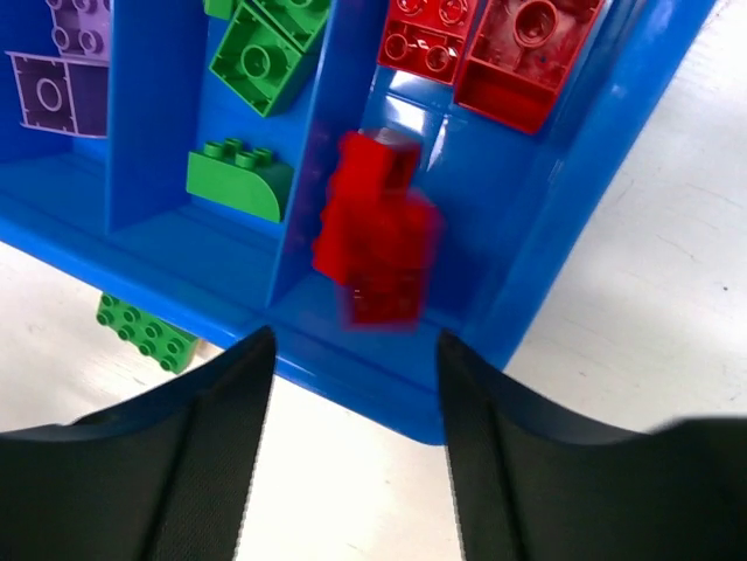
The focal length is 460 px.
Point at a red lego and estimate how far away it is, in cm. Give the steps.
Position in the image: (426, 32)
Opposite edges: (386, 25), (463, 42)
Size in the image = √((463 - 386)² + (42 - 25)²) = 79 px
Actual size ≈ 2.9 cm
Depth = focal length × actual size / size in the image = 460 × 2.9 / 79 = 16.9 cm
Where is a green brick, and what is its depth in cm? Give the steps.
Position in the image: (161, 341)
Opposite edges: (98, 312), (190, 358)
Size in the image = √((190 - 98)² + (358 - 312)²) = 103 px
Actual size ≈ 6.4 cm
Depth = focal length × actual size / size in the image = 460 × 6.4 / 103 = 28.6 cm
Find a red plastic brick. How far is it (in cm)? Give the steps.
Position in the image: (528, 43)
Opposite edges: (478, 30), (571, 70)
Size in the image = √((571 - 478)² + (70 - 30)²) = 101 px
Actual size ≈ 3.1 cm
Depth = focal length × actual size / size in the image = 460 × 3.1 / 101 = 14.1 cm
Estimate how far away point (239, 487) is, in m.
0.11
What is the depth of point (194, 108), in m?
0.22
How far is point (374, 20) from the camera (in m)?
0.17
